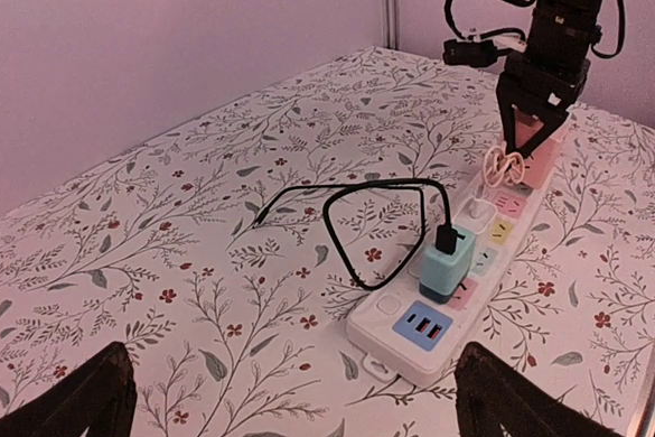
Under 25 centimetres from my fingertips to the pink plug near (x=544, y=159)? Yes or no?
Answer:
No
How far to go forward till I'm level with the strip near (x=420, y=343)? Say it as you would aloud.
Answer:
Ten centimetres
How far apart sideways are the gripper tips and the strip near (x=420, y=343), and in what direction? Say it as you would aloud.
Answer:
Nine centimetres right
